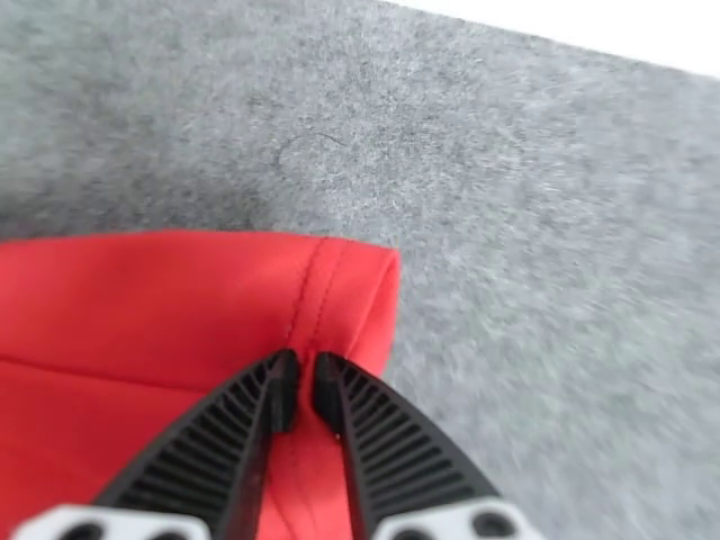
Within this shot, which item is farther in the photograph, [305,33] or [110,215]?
[305,33]

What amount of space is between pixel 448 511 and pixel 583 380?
0.152 m

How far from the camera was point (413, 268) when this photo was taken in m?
0.213

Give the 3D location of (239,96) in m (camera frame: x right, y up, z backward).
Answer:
(-0.052, 0.075, -0.230)

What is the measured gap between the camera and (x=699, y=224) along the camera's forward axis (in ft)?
0.738

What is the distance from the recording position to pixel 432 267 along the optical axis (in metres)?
0.214

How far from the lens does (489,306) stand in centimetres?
21.1

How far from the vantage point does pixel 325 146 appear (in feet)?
0.741

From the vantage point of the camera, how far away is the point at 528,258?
0.217 metres

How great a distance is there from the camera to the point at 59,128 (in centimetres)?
22.3

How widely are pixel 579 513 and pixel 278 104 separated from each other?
0.679 ft

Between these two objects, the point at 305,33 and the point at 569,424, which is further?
the point at 305,33

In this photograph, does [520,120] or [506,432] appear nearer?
[506,432]

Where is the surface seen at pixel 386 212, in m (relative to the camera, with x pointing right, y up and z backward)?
(0.014, 0.022, -0.219)

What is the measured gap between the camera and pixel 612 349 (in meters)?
0.209

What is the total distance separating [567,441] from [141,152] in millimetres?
211

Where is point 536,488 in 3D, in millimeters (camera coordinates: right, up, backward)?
(68, -85, -193)

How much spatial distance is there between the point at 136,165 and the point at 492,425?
181 millimetres

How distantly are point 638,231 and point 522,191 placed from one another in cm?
5.2

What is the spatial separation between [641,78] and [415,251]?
140 mm

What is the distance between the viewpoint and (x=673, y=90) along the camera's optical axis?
0.241 meters
